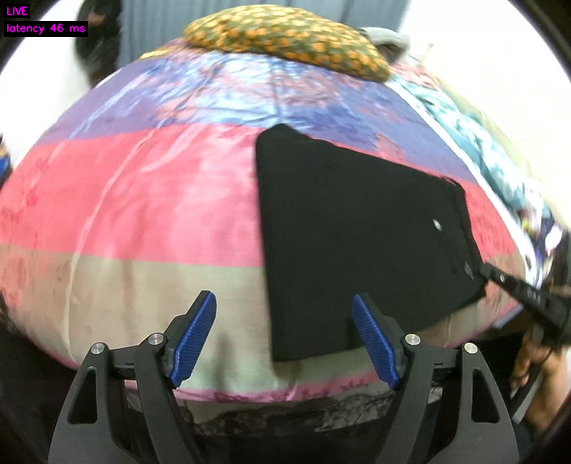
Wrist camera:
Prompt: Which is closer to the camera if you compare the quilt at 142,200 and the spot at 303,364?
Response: Looking at the quilt at 142,200 and the spot at 303,364, what sits nearer the lens is the spot at 303,364.

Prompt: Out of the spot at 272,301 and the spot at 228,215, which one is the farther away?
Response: Between the spot at 228,215 and the spot at 272,301, the one that lies farther from the camera is the spot at 228,215.

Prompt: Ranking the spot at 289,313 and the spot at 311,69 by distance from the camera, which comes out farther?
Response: Of the spot at 289,313 and the spot at 311,69, the one with the larger depth is the spot at 311,69.

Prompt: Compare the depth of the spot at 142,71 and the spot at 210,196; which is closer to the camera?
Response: Comparing how far the spot at 142,71 and the spot at 210,196 are from the camera, the nearer is the spot at 210,196.

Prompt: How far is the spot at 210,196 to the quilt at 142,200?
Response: The segment joining the spot at 210,196 and the quilt at 142,200 has a length of 3.0 in.

